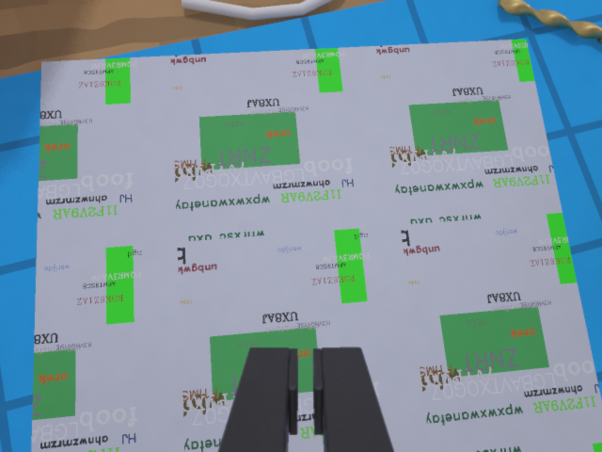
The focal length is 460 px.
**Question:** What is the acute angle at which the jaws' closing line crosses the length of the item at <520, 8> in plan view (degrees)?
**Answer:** around 18°

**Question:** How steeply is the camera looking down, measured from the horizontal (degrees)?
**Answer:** around 78°

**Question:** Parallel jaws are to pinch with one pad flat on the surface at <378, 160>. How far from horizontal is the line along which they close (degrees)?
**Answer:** around 90°

